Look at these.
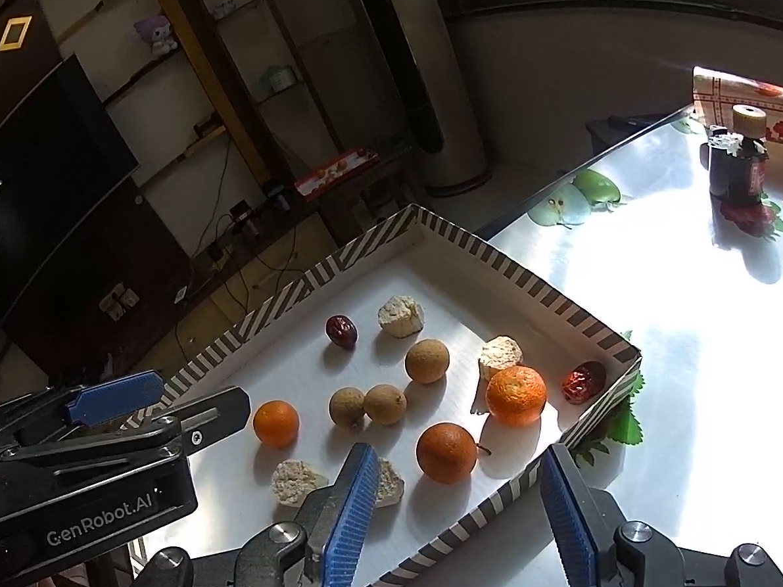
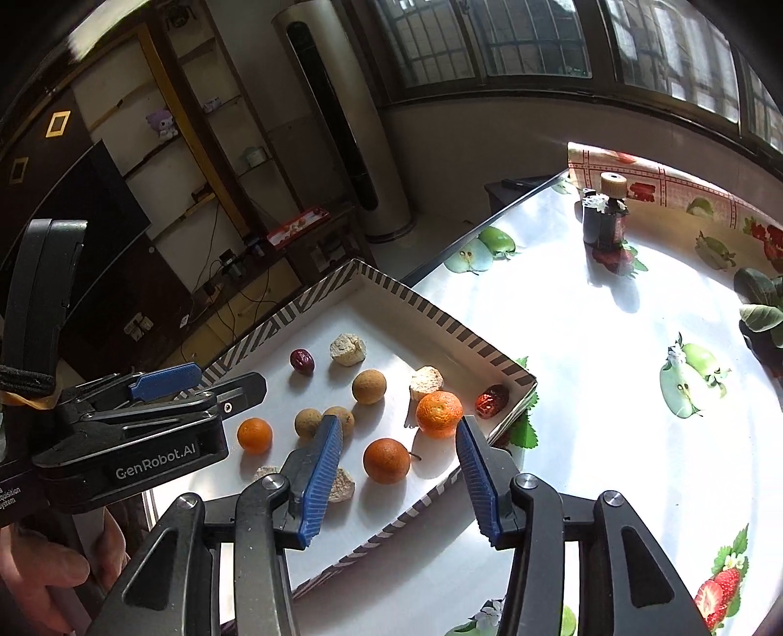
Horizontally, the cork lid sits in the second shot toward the right.
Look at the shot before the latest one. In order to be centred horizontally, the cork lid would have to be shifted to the left.
